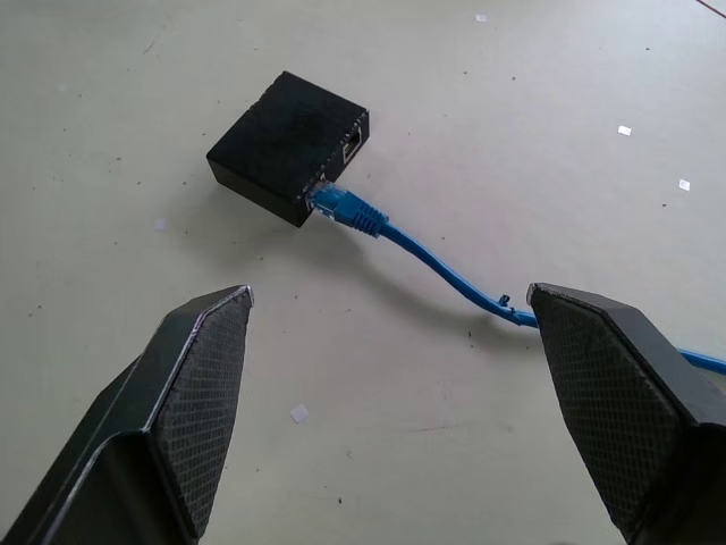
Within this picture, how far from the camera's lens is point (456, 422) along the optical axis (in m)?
0.157

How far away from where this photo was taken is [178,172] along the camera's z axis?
7.99 inches

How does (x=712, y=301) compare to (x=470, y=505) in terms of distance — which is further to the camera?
(x=712, y=301)

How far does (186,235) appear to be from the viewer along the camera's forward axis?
0.625 ft

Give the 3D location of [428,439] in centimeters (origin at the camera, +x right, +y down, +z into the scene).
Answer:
(2.5, 5.8, 15.5)

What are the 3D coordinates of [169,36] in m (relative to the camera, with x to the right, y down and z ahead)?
(-0.100, -0.125, 0.236)

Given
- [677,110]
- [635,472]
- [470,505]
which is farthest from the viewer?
[677,110]

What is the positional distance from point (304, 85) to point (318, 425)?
0.143m

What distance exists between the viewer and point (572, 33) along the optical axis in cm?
23.8

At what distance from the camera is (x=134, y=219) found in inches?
7.59

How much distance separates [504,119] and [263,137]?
115 millimetres

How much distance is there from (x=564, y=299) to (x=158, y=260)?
158 mm

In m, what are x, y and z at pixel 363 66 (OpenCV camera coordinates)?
(0.004, -0.106, 0.230)

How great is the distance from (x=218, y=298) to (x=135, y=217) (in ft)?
0.421

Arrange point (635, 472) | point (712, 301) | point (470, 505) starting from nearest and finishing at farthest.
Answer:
1. point (635, 472)
2. point (470, 505)
3. point (712, 301)

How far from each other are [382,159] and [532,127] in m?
0.074

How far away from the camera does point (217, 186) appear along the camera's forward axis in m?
0.200

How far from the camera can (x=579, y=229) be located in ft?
0.623

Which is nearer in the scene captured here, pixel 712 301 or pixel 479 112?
pixel 712 301

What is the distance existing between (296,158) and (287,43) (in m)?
0.092

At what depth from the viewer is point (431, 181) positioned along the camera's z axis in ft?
0.661

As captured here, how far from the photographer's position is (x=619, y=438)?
0.227ft

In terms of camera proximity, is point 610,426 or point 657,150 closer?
point 610,426
